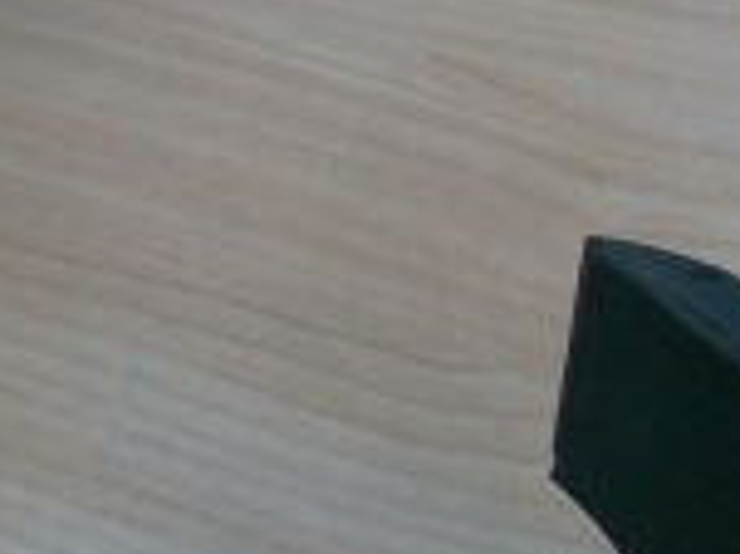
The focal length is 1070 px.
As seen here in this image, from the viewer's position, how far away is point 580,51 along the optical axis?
29.4 cm

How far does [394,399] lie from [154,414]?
0.046 meters

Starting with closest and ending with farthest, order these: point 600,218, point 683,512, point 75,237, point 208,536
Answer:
point 683,512 < point 208,536 < point 75,237 < point 600,218

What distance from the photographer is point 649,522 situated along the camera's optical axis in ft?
0.309

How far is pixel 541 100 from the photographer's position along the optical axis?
0.279 metres

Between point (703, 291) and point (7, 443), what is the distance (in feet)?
0.464

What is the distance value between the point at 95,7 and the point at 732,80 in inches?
6.53

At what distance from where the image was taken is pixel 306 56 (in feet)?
0.925

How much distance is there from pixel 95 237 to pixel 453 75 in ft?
0.342

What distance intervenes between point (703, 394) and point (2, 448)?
0.471ft

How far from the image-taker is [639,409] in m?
0.094

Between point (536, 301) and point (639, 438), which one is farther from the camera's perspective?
point (536, 301)

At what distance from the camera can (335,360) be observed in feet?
0.715

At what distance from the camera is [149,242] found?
0.232 m

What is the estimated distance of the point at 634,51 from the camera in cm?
29.6

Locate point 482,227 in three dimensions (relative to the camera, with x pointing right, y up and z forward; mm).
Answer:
(23, 11, 247)

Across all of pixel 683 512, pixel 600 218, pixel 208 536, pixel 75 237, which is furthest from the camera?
pixel 600 218

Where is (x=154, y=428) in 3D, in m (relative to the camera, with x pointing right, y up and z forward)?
(-0.041, -0.029, 0.201)

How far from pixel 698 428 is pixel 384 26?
0.221m

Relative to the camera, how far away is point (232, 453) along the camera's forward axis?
7.89 inches

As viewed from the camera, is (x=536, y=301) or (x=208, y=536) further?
(x=536, y=301)

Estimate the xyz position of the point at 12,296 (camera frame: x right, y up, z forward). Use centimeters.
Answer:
(-7.6, -0.4, 21.8)

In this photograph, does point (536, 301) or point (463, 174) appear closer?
point (536, 301)
